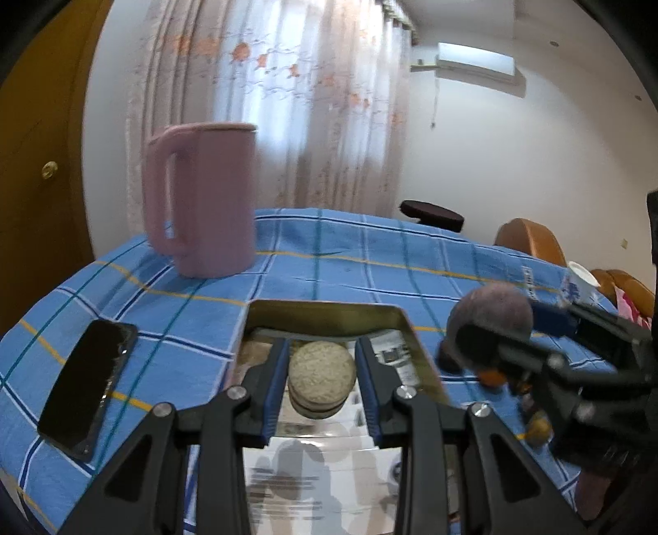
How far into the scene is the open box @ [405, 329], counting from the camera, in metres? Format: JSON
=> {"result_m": 0.223}
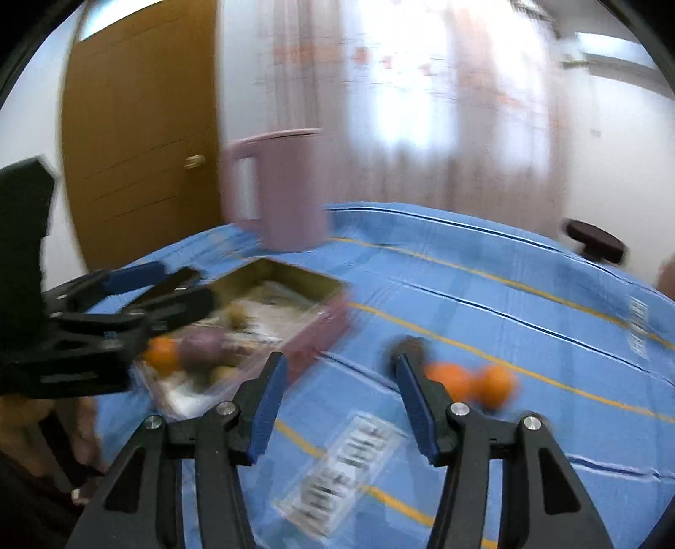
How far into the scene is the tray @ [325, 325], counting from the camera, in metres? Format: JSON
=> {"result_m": 0.225}
